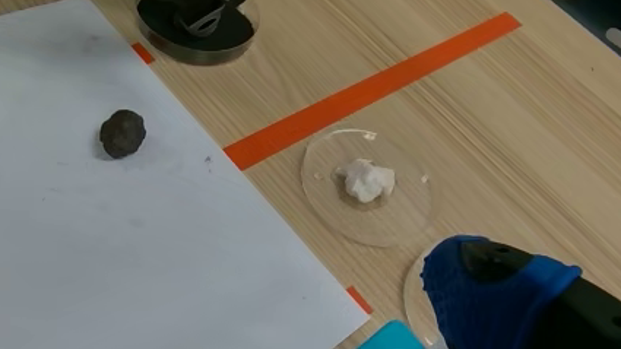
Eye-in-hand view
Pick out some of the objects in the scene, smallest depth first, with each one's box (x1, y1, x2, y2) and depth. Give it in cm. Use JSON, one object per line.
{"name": "dark brown rock", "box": [99, 110, 146, 159], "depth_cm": 32.8}
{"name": "white crumpled piece", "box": [336, 159, 396, 203], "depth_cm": 35.6}
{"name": "clear petri dish", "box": [301, 127, 433, 248], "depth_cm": 36.1}
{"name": "orange tape strip", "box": [225, 13, 520, 169], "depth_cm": 37.7}

